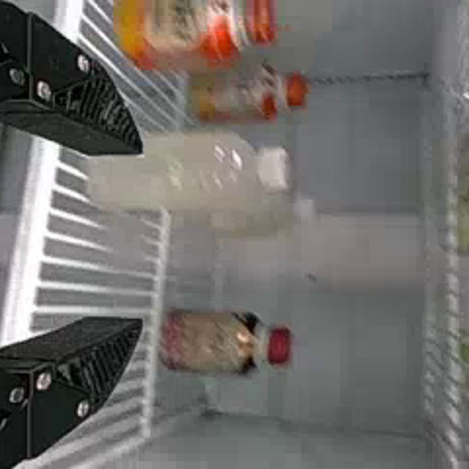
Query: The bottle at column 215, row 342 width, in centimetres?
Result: 5.6 cm.
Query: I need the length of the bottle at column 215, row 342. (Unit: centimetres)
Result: 12.8 cm.
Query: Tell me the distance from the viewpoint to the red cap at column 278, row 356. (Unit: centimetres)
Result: 40.5 cm.
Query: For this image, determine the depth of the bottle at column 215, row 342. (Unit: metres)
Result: 0.407 m.
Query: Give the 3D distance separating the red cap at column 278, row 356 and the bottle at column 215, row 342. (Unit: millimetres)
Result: 61 mm.
